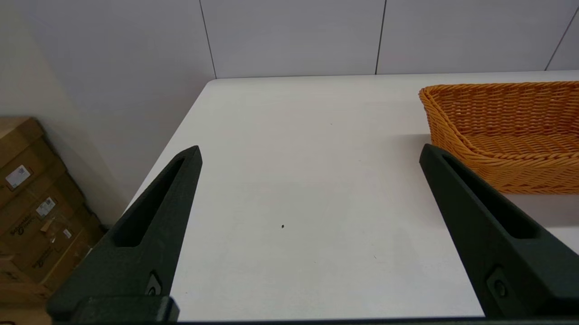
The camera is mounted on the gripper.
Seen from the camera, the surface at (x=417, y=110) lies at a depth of 22.8 inches.
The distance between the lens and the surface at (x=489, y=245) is 3.2 inches.
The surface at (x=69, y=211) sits 44.4 inches from the camera.
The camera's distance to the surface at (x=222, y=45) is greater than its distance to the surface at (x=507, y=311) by 24.5 inches.
